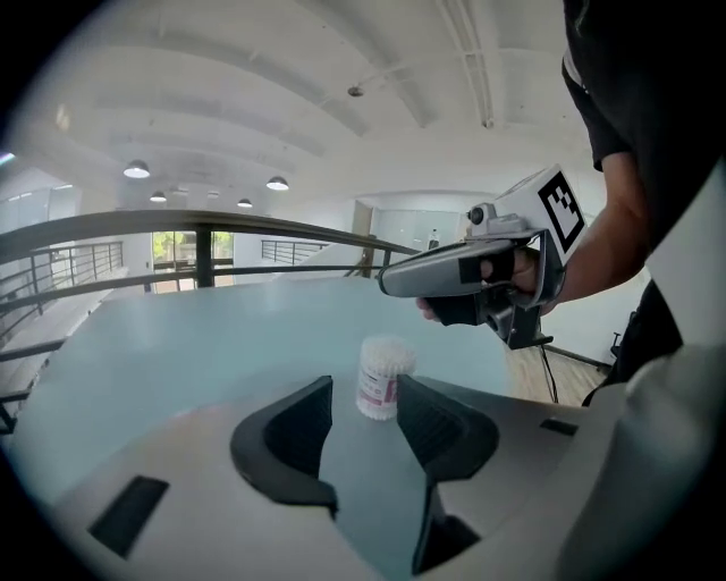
Which has the larger depth value, the cotton swab container at (x=383, y=376) or pixel (x=463, y=213)?
pixel (x=463, y=213)
Find the real distance, not the image one, between the cotton swab container at (x=383, y=376) and pixel (x=285, y=228). I need it in inches.
32.2 in
Which is nearer in depth, pixel (x=339, y=406) or pixel (x=292, y=289)?
pixel (x=339, y=406)
What's the z-distance of pixel (x=428, y=171) from the camera in inches?
103.6 in
